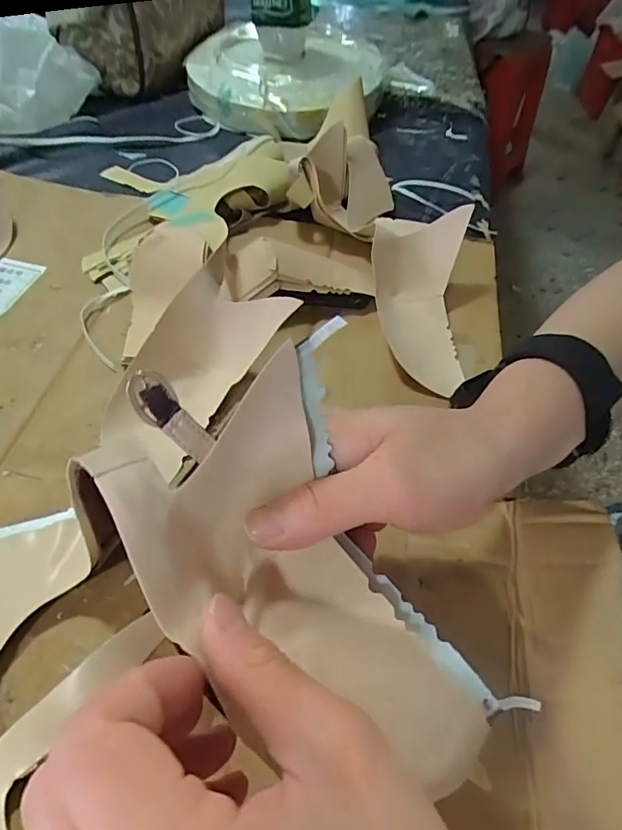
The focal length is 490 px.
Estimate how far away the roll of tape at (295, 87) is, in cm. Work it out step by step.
Opposite edges: (186, 78), (382, 85)
True span: about 24.1 cm
Apparent span = sqrt((382 - 186)^2 + (85 - 78)^2) = 196 px
Distance = focal length * true span / apparent span = 490 * 24.1 / 196 = 60.2 cm
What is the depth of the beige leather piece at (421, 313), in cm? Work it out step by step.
Opposite edges: (457, 208), (447, 397)
True span: about 14.1 cm
Apparent span = sqrt((457 - 447)^2 + (397 - 208)^2) = 189 px
Distance = focal length * true span / apparent span = 490 * 14.1 / 189 = 36.6 cm
